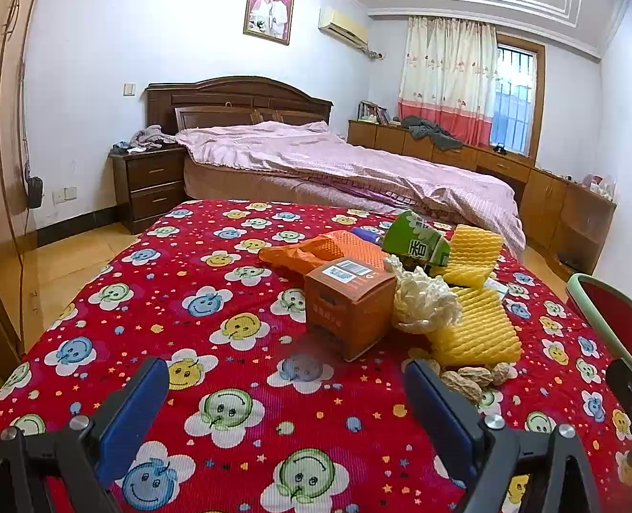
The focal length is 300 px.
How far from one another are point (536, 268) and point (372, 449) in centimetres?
263.5

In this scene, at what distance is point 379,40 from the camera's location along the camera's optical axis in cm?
323.5

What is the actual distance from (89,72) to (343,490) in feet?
7.325

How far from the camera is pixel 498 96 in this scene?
270.2 centimetres

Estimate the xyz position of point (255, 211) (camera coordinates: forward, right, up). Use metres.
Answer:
(0.439, -0.092, 0.069)

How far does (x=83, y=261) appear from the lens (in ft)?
4.149

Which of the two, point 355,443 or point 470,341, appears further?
point 470,341

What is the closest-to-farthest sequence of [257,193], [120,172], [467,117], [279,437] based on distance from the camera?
[279,437], [257,193], [120,172], [467,117]

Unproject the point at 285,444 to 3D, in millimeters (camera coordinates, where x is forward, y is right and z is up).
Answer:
(124, -13, -93)

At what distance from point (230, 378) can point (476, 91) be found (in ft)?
12.500

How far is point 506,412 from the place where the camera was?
0.480ft

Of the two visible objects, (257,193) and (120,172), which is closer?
(257,193)

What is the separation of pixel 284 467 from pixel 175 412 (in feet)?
0.215

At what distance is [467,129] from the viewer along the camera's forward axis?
292.0 cm

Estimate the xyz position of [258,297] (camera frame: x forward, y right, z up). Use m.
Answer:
(0.237, -0.047, -0.034)

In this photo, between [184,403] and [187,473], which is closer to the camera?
[187,473]

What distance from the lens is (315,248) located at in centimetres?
26.6

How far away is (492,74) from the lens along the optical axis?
249.7 cm

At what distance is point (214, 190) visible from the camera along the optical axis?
157.3 centimetres

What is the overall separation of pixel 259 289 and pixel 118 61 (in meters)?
2.129

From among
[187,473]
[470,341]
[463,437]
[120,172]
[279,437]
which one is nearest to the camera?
[463,437]

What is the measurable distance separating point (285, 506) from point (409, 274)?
15.9cm

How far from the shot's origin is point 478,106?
2.752 meters
